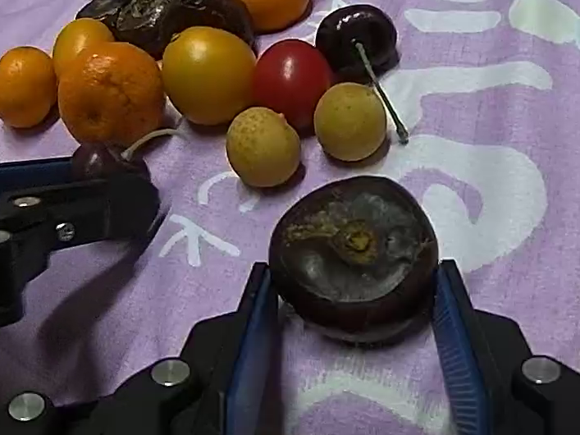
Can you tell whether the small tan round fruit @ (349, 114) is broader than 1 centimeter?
Yes
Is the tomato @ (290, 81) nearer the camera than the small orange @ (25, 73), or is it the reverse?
The tomato
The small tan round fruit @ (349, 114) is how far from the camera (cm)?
16 centimeters
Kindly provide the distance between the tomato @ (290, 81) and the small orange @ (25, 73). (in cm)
14 centimeters
